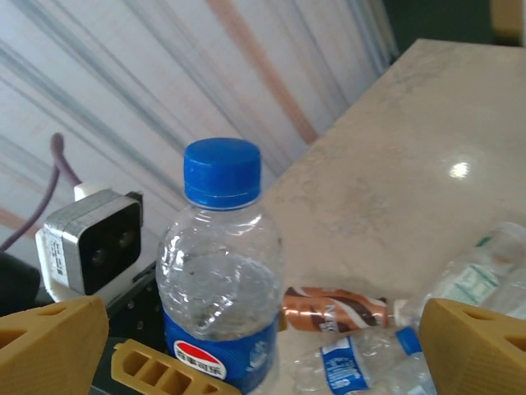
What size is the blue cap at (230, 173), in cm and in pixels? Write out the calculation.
Real span ≈ 2.8 cm
Edges: (184, 173), (260, 173)
Span in pixels = 260 - 184 = 76 px
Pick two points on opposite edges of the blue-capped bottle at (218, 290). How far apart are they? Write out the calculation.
Real span ≈ 10.4 cm
Edges: (213, 376), (228, 138)
Span in pixels = √((228 - 213)² + (376 - 138)²) = 238 px
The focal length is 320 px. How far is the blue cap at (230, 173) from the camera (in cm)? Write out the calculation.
Distance from the camera = focal length × real span / span in pixels = 320 × 2.8 / 76 = 11.8 cm
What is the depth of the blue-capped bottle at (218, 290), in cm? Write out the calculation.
Distance from the camera = focal length × real span / span in pixels = 320 × 10.4 / 238 = 14.0 cm
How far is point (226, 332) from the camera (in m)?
0.133
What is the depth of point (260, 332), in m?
0.139
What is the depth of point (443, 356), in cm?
8.2
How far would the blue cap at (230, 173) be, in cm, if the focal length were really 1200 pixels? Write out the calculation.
Distance from the camera = focal length × real span / span in pixels = 1200 × 2.8 / 76 = 44.2 cm
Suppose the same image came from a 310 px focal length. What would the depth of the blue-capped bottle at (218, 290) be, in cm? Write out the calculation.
Distance from the camera = focal length × real span / span in pixels = 310 × 10.4 / 238 = 13.5 cm
